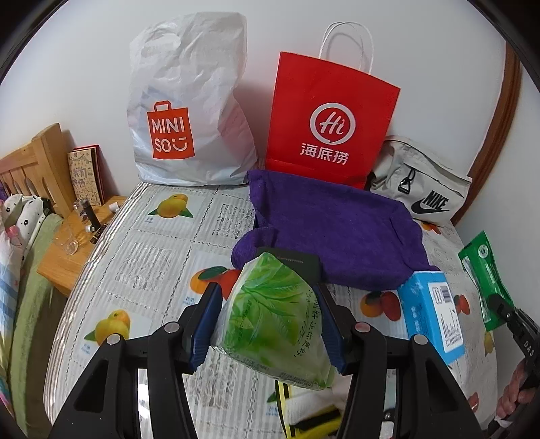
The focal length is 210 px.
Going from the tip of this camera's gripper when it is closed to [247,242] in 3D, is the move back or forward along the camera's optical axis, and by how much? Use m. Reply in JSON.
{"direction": "forward", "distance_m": 0.142}

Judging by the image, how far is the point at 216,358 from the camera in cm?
20.3

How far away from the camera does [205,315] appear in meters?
0.079

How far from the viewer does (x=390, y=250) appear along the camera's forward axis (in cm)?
34.3

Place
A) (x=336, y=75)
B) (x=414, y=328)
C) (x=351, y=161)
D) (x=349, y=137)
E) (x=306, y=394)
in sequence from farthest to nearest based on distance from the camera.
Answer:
1. (x=351, y=161)
2. (x=349, y=137)
3. (x=336, y=75)
4. (x=414, y=328)
5. (x=306, y=394)

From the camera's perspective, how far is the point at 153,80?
0.206 m

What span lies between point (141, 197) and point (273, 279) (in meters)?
0.378

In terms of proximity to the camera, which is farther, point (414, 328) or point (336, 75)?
point (336, 75)

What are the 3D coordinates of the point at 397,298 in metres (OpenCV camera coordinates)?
(0.217, 0.106, 0.285)

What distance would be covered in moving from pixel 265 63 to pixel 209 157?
10.16 inches

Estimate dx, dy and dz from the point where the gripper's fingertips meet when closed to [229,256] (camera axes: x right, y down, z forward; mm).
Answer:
(-54, -3, 168)

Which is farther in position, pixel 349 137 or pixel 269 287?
pixel 349 137

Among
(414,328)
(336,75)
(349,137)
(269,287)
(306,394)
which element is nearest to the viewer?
(269,287)

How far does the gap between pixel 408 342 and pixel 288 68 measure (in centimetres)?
37.9

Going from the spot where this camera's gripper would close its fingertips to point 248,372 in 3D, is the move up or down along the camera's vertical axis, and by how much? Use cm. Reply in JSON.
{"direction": "down", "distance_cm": 12.2}

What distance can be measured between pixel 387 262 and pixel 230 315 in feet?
1.111

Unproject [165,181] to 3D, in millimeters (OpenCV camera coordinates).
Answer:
(-203, -107, 372)

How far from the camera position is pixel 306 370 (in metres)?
0.083

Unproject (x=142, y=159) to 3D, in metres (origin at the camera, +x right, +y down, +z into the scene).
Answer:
(-0.240, -0.145, 0.331)

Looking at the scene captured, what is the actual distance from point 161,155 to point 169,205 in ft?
0.308

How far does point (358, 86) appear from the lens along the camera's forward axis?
26.3 cm

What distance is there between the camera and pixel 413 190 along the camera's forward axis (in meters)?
0.386

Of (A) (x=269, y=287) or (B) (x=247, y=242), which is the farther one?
(B) (x=247, y=242)

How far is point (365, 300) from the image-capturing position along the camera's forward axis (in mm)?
278

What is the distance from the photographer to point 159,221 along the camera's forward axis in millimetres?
322

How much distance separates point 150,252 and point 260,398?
0.253 m

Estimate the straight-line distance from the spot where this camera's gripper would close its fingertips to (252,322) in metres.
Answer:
0.051
